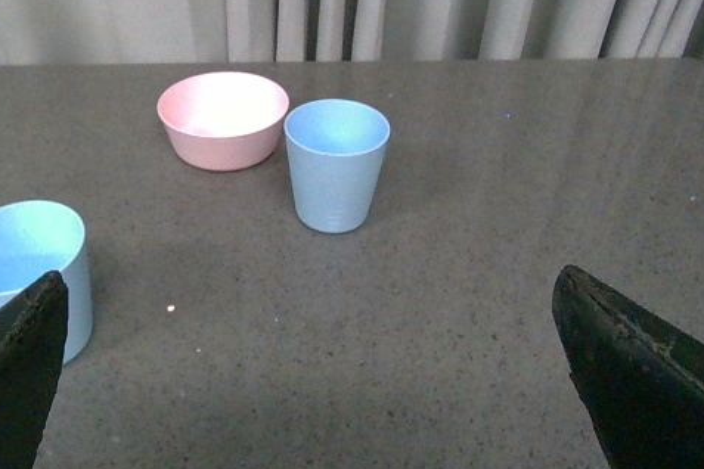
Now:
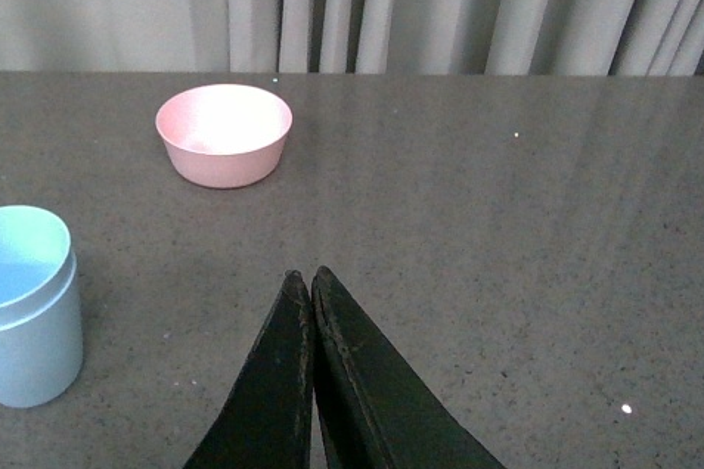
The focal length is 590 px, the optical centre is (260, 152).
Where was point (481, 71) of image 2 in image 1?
[474, 56]
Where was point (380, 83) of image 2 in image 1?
[375, 69]
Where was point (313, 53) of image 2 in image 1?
[309, 42]
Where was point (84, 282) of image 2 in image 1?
[92, 261]
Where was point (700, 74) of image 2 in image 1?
[688, 55]
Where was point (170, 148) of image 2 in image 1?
[171, 133]
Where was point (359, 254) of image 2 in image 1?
[355, 230]
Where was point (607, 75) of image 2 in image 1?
[597, 58]
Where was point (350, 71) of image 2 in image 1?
[346, 58]
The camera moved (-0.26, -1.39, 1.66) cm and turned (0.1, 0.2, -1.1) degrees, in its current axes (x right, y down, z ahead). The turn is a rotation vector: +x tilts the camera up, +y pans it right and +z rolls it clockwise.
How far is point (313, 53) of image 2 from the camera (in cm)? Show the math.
In image 1: (309, 42)
Lens distortion: small
With the camera's turn undone = (309, 42) rotated by (-0.1, -0.2, 1.1) degrees = (309, 44)
Disparity in y = 44 − 53 = -9 px, too small to triangulate
Depth ≈ 69.4 cm
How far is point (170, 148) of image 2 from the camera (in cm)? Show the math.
In image 1: (171, 133)
Lens distortion: small
With the camera's turn undone = (171, 133) rotated by (-0.1, -0.2, 1.1) degrees = (169, 132)
Disparity in y = 132 − 148 = -16 px
Pixels from centre = 132 − 152 = -20 px
Depth = (focal length × move down − pixels from centre × move ahead) / disparity = (590 × (-1.39) − (-20) × 1.66) / (-16) = (-820.1 − (-33.2)) / (-16) = -786.9 / (-16) = 49.2 cm
